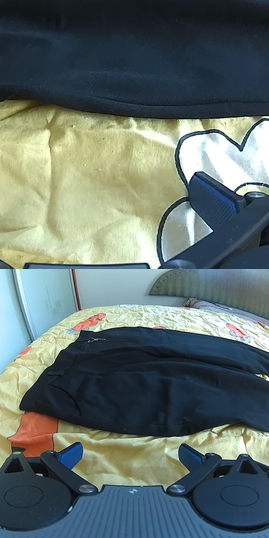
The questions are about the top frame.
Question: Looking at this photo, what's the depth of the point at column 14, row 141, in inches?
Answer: 7.1 in, roughly.

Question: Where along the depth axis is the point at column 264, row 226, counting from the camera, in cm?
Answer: The point at column 264, row 226 sits about 8.1 cm away.

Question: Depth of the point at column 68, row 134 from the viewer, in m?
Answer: I'd say 0.183 m.

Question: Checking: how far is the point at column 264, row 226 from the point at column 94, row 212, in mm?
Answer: They're about 98 mm apart.

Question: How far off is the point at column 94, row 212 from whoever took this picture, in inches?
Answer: Estimated at 6.3 in.

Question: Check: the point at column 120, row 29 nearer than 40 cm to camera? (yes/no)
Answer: yes

